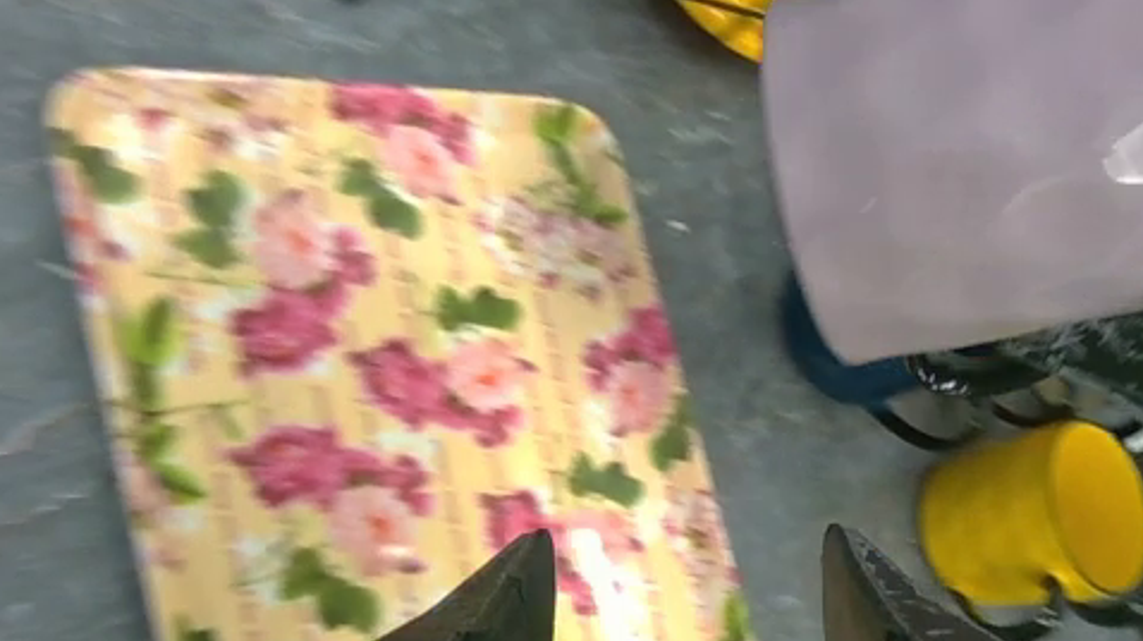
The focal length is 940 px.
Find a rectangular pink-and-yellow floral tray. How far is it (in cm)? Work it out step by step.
Position in the image: (376, 314)
Edge pixels: (126, 515), (683, 385)
Span in pixels = sqrt((683 - 126)^2 + (515 - 385)^2) = 572 px
Actual span ≈ 21.6 cm
Depth = focal length * actual span / span in pixels = 940 * 21.6 / 572 = 35.5 cm
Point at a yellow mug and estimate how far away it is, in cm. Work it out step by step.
Position in the image: (1034, 515)
Edge pixels: (1014, 439), (1054, 596)
Span in pixels = sqrt((1054 - 1014)^2 + (596 - 439)^2) = 162 px
Actual span ≈ 8.2 cm
Depth = focal length * actual span / span in pixels = 940 * 8.2 / 162 = 47.6 cm
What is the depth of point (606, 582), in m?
0.375
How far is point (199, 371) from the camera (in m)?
0.304
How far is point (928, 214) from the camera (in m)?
0.186
